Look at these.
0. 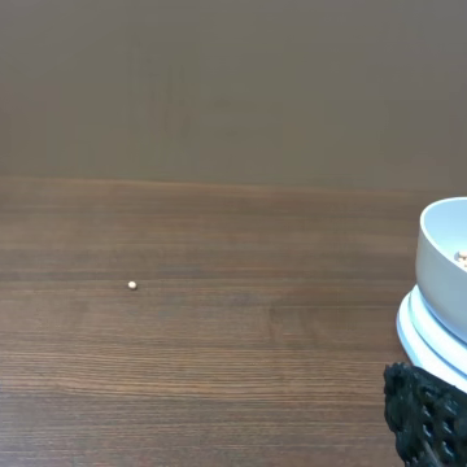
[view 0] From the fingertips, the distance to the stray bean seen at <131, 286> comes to 310 millimetres.
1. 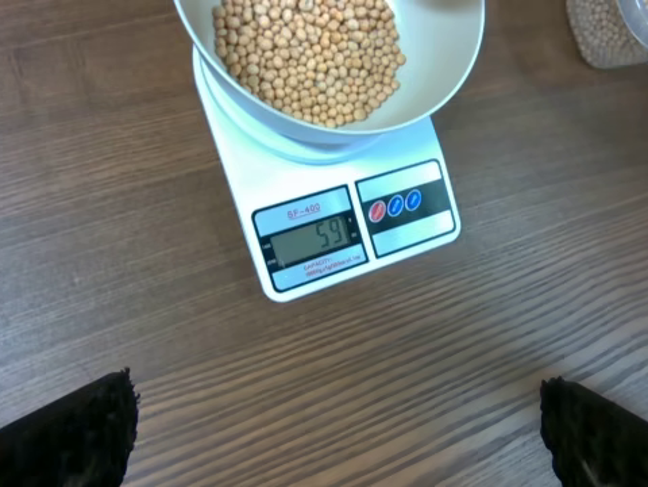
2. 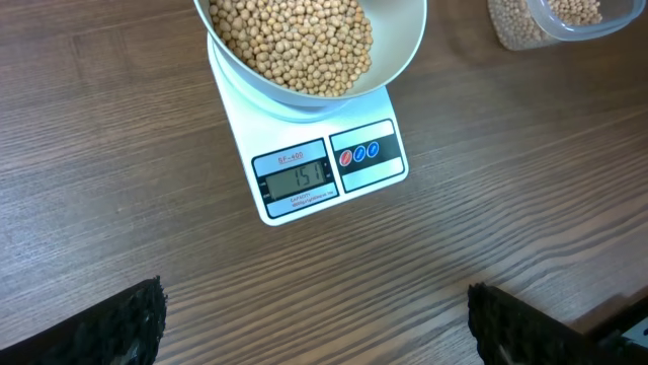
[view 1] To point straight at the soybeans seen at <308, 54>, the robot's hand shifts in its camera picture up.
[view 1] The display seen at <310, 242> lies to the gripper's left.
